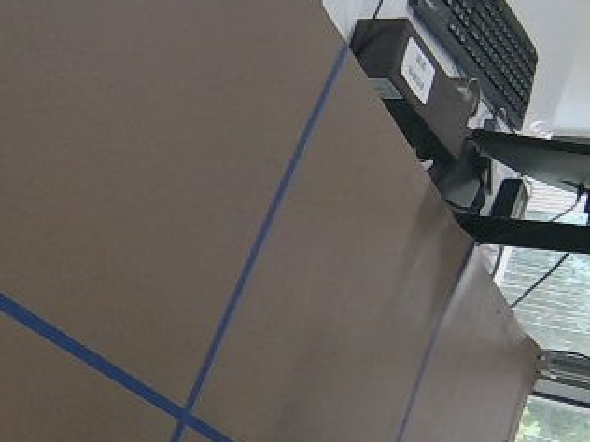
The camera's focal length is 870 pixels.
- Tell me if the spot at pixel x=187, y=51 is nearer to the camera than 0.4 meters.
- no
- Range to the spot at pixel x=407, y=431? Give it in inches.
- about 42.7 inches
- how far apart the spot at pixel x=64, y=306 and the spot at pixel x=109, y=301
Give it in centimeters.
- about 4.2 centimeters
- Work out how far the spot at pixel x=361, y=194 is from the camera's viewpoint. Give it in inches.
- about 36.5 inches
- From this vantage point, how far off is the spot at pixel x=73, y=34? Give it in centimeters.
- about 58.5 centimeters
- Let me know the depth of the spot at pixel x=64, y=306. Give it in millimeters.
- about 606 millimeters
